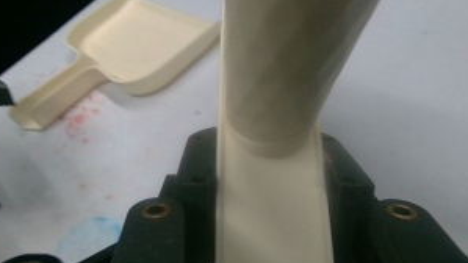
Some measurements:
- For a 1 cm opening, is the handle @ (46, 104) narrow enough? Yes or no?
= No
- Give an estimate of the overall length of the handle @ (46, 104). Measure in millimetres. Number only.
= 83
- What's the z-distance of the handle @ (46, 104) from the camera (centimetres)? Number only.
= 29
